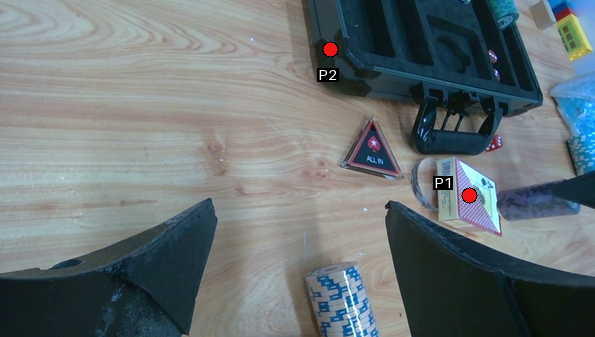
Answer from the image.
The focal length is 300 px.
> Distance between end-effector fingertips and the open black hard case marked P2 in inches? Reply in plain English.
6.7 in.
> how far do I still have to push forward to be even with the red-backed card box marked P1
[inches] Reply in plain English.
Something like 3.6 in.
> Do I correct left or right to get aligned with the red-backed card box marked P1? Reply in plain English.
Pretty sure it's right.
